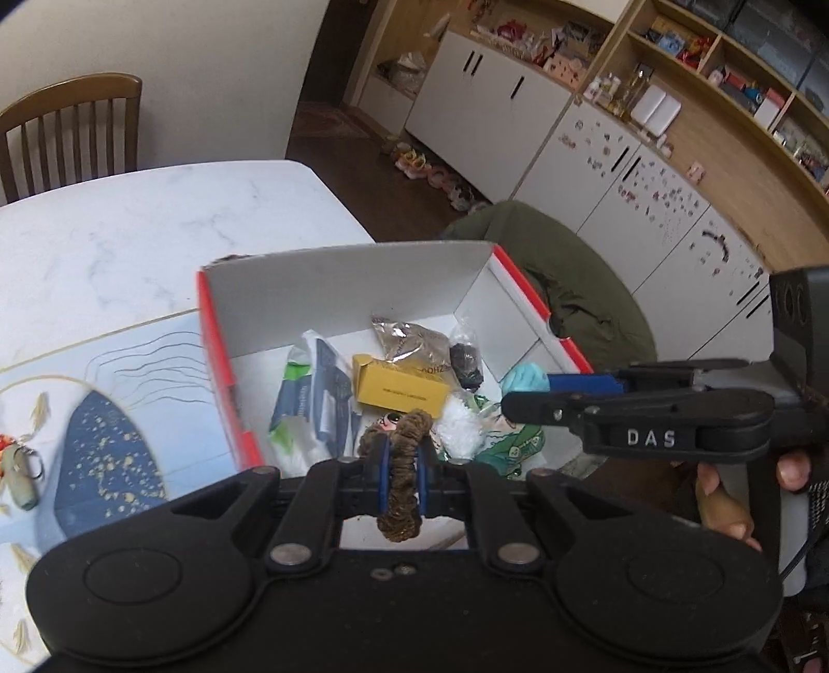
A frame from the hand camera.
- Looking at this picture, how long is the box at (381, 384)?
- 7.7 cm
- Could you tell me the width of the box at (381, 384)?
- 3.5 cm
- Checking: how far is the brown fabric scrunchie from my camera right now?
- 13.8 cm
- Judging from the image, how far is the box at (381, 384) from the green jacket at (594, 309)?
- 50.2 cm
